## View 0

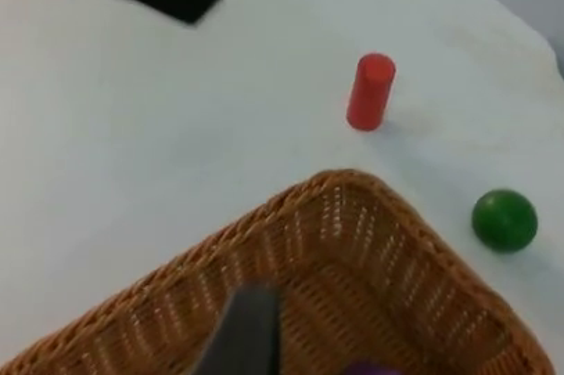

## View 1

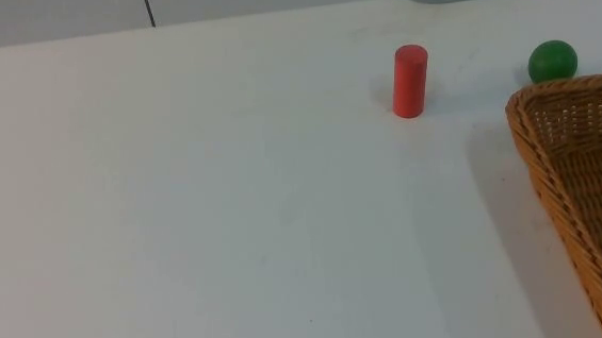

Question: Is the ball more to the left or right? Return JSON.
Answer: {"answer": "right"}

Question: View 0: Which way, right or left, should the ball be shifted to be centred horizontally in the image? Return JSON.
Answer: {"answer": "left"}

